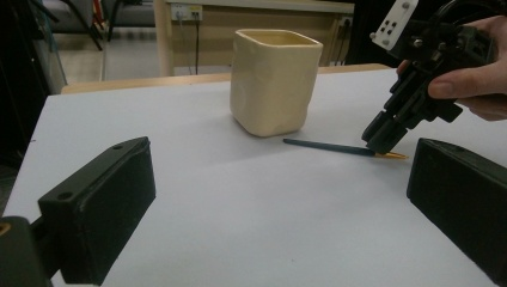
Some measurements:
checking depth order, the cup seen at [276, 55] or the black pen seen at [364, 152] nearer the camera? cup
